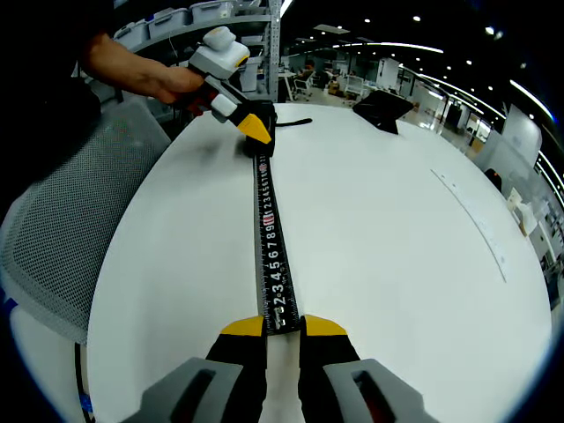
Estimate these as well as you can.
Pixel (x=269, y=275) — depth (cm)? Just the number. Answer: 13.8
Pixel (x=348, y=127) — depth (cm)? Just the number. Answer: 41.6
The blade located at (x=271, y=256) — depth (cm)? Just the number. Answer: 15.1
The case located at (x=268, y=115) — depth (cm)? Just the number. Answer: 24.1
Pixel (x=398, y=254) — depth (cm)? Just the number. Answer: 17.2
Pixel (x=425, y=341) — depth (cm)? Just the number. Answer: 10.9
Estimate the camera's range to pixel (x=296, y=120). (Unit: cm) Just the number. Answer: 42.3
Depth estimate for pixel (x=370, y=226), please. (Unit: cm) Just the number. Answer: 19.5
